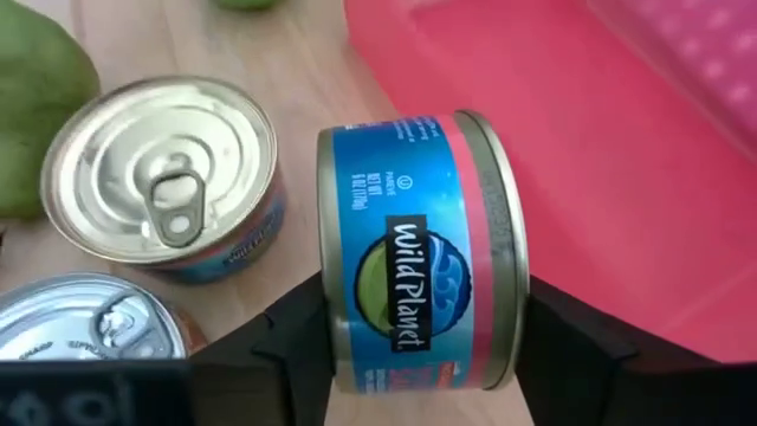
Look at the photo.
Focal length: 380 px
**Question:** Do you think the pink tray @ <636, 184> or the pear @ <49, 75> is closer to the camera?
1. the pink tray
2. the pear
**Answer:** 2

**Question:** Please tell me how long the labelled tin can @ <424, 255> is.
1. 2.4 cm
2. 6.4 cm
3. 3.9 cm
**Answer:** 2

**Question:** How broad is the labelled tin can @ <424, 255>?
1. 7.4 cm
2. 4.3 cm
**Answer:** 2

